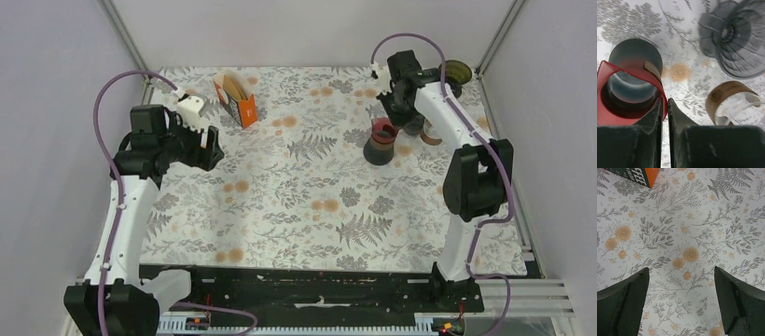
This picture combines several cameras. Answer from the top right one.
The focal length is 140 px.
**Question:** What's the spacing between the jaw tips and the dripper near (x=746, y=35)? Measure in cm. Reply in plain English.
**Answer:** The straight-line distance between the gripper tips and the dripper near (x=746, y=35) is 17.8 centimetres.

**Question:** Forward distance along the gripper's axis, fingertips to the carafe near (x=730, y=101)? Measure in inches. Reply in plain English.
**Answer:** The approach-axis offset between the TCP and the carafe near (x=730, y=101) is 0.5 inches.

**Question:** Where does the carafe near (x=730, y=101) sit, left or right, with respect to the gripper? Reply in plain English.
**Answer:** Relative to the end effector, the carafe near (x=730, y=101) falls on the right.

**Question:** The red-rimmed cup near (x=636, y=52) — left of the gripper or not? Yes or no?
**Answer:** Yes

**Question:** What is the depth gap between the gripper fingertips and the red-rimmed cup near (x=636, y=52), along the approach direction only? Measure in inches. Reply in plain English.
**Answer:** Along the tool axis, the red-rimmed cup near (x=636, y=52) sits beyond the tool tip by 4.1 inches.

